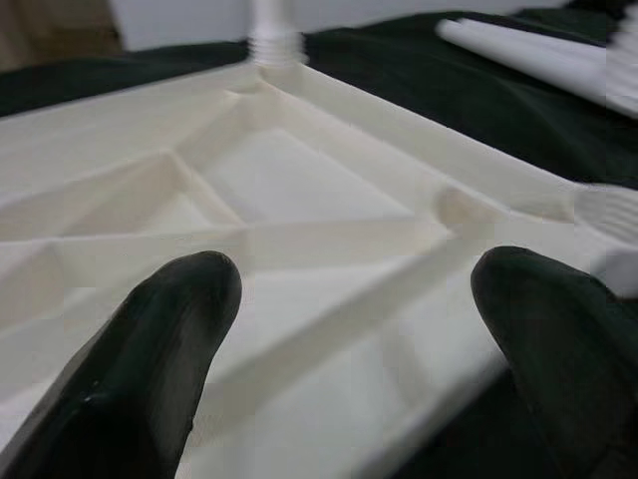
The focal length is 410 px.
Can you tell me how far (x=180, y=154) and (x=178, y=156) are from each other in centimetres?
1.1

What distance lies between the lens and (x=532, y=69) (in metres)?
0.379

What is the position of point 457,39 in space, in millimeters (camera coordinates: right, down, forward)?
(153, -228, 453)

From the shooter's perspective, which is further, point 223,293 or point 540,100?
point 540,100

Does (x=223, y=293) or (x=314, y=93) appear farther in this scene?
(x=314, y=93)

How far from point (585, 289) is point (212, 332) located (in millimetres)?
72

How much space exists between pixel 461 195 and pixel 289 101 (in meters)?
0.157

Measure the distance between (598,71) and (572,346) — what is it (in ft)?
1.168

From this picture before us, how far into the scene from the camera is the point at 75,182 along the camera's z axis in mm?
202

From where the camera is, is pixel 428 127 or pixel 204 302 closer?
pixel 204 302

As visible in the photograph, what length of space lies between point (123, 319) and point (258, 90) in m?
0.279

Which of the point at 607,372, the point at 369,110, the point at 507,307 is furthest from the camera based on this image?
the point at 369,110

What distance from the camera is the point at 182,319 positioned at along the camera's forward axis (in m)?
0.069

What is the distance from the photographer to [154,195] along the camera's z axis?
0.719 feet

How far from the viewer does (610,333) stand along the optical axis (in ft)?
0.206

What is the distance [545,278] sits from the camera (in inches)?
3.04

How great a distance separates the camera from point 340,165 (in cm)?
25.6

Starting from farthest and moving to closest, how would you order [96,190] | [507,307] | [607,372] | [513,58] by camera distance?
[513,58], [96,190], [507,307], [607,372]

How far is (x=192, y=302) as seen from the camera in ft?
0.245

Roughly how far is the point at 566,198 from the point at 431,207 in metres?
0.061

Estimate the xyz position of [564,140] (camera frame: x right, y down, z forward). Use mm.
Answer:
(176, -73, 290)

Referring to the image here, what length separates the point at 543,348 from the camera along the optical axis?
0.253 ft

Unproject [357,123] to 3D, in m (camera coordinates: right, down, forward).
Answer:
(0.024, -0.081, 0.279)
